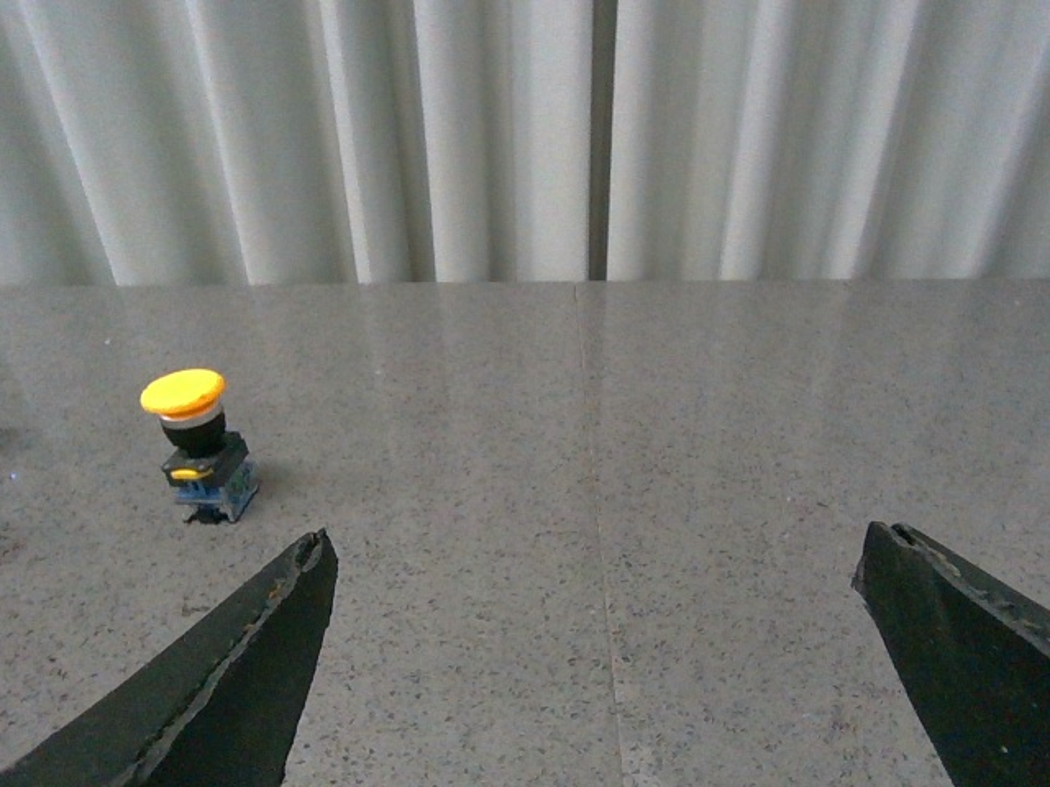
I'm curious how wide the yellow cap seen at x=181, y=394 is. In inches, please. approximately 1.5 in
